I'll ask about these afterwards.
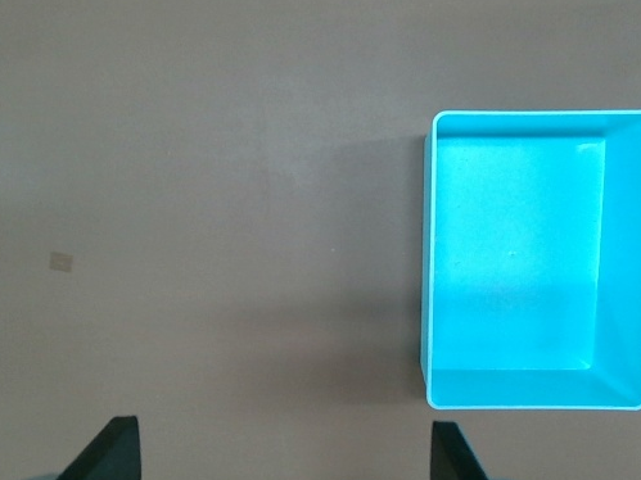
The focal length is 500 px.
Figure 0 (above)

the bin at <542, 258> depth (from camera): 24 inches
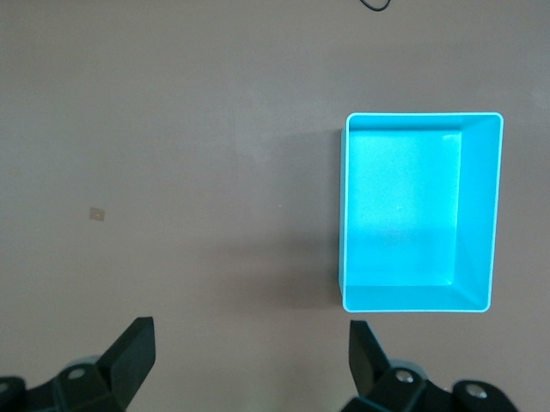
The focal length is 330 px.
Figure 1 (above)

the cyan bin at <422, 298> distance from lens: 23 inches
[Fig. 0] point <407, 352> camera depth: 25 inches
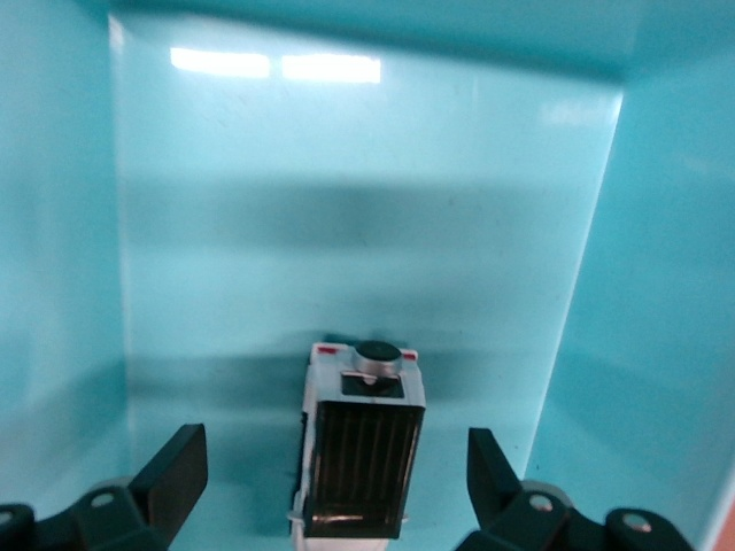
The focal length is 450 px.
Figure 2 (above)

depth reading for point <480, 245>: 8 inches
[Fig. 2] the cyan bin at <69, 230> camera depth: 6 inches
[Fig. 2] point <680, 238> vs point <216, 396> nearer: point <680, 238>
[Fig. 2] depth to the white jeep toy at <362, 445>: 7 inches
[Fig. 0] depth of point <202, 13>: 24 inches
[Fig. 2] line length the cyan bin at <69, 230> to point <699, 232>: 9 inches
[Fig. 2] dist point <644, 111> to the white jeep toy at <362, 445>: 7 inches
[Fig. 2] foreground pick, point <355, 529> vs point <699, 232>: point <699, 232>
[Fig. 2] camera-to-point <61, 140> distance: 6 inches
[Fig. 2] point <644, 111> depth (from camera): 7 inches
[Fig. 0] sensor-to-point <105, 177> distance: 25 inches
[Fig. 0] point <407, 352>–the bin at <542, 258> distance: 8 inches
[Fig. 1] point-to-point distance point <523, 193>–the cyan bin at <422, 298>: 11 inches
